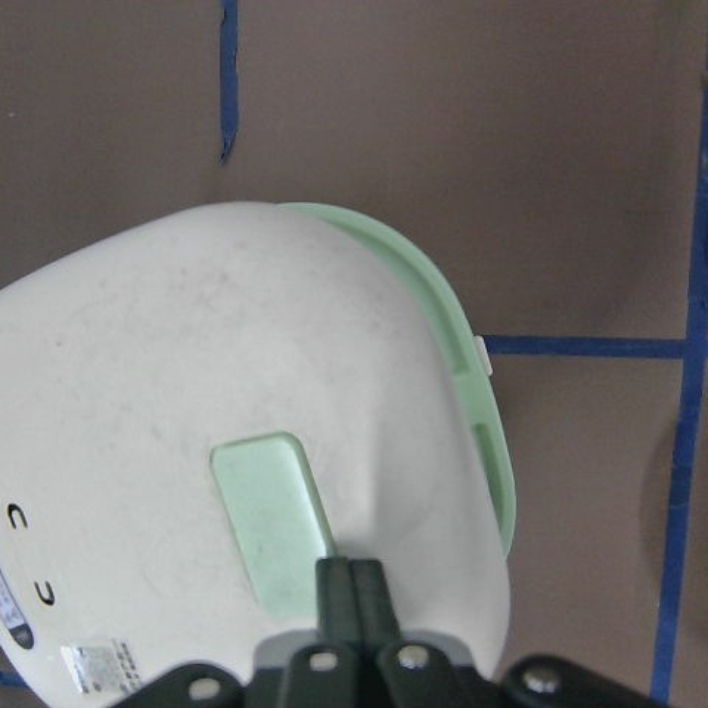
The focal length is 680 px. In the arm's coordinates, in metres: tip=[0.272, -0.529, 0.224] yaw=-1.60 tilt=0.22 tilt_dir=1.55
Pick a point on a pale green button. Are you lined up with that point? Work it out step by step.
Pale green button: pixel (275, 518)
Where the gripper would land: (408, 419)
Gap right in the image ≈ -0.023 m
Gap up in the image ≈ 0.012 m (measured parallel to the ground, though from here the point appears below the landing spot)
Image right, in the arm's axes = (cos(yaw), sin(yaw)) = (cos(-1.60), sin(-1.60)) = (-0.029, -1.000)
Image up, in the arm's axes = (-sin(yaw), cos(yaw)) = (1.000, -0.029)
Move = gap right · image right + gap up · image up = -0.023 · (-0.029, -1.000) + 0.012 · (1.000, -0.029) = (0.013, 0.023) m
Target = tip + move = (0.272, -0.529) + (0.013, 0.023) = (0.285, -0.506) m
Distance to move = √(0.013² + 0.023²) = 0.026 m
Lined up (within 0.02 m)? 0.026 ≥ 0.02, so no
